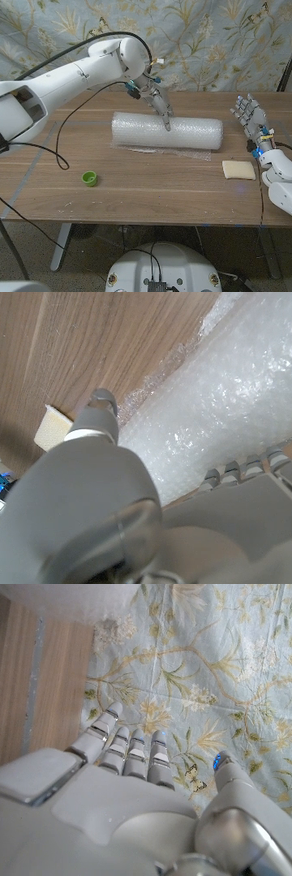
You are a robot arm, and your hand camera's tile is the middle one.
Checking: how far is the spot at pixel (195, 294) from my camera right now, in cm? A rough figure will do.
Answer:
22
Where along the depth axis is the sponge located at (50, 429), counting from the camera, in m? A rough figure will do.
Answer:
0.42
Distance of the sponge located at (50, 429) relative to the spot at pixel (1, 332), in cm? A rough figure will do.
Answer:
15
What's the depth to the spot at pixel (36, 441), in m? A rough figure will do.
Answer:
0.46
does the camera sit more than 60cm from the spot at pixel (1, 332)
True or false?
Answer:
false
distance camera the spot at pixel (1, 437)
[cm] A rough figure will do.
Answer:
52
